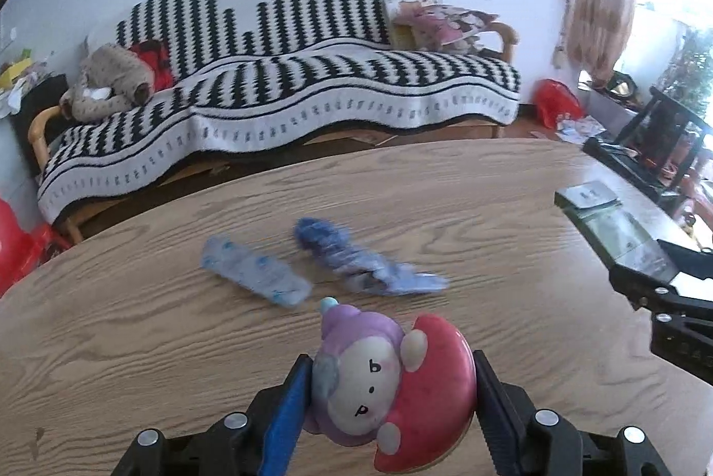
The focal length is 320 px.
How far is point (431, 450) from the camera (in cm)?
9.3
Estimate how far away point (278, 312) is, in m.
0.237
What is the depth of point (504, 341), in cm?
22.6
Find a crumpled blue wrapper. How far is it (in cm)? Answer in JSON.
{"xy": [361, 259], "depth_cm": 23.7}
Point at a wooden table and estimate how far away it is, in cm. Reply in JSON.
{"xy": [129, 347], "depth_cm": 20.2}
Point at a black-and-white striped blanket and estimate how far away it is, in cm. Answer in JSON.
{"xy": [283, 95], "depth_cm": 69.1}
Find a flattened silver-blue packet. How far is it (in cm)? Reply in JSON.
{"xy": [255, 274], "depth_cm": 23.3}
